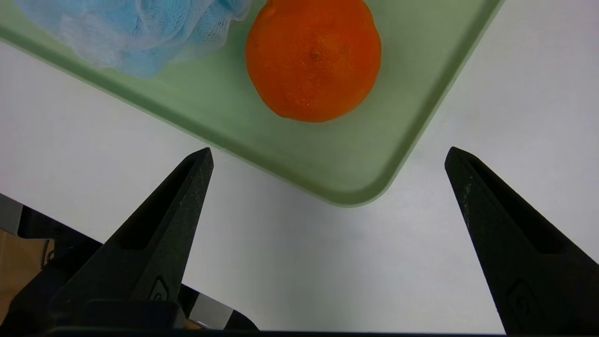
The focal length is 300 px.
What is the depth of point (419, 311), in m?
0.26
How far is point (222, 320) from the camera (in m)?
0.28
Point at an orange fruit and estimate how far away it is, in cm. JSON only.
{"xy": [313, 58], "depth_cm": 13.9}
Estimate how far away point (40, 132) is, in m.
0.25
